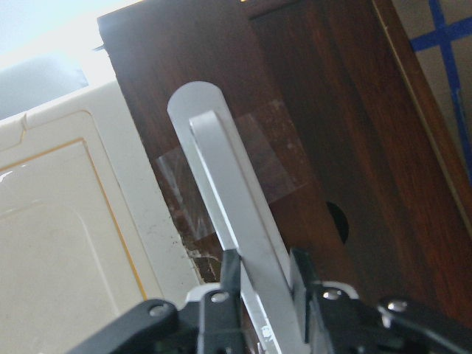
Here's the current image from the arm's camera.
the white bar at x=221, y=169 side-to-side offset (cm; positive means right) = -2
